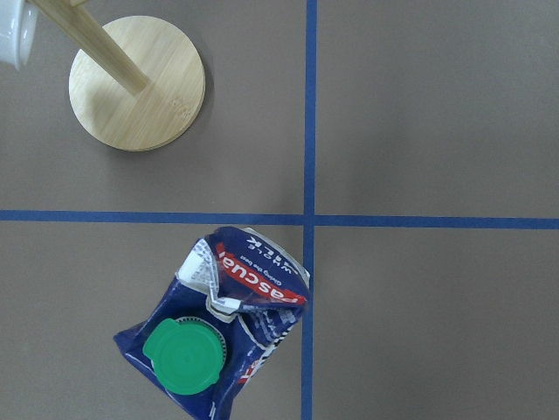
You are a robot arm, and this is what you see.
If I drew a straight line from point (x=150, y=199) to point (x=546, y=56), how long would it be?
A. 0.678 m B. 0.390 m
B

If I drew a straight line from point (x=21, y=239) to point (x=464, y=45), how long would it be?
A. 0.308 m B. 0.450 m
B

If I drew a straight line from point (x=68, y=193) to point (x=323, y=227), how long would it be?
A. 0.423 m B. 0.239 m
B

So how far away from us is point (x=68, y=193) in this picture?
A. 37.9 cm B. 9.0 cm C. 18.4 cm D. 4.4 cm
A

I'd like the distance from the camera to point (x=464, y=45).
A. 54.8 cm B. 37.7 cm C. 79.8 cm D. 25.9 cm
B

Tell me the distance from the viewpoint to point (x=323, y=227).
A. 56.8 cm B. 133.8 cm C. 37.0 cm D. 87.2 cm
C

